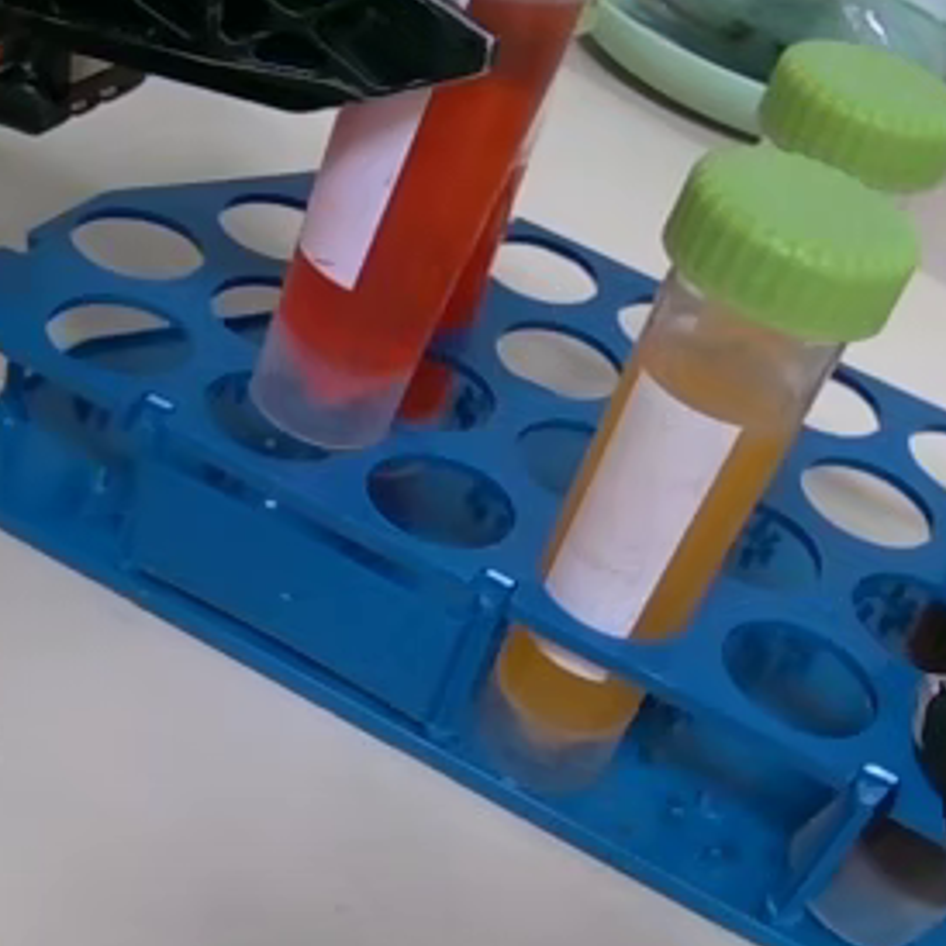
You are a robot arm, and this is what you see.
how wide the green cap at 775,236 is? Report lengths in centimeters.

Around 3.2 centimeters, I'd say.

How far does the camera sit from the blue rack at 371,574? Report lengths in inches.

About 9.5 inches from the camera.

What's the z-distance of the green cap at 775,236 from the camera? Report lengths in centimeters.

Around 17.8 centimeters.

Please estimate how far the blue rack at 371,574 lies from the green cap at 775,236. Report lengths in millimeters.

About 90 millimeters.

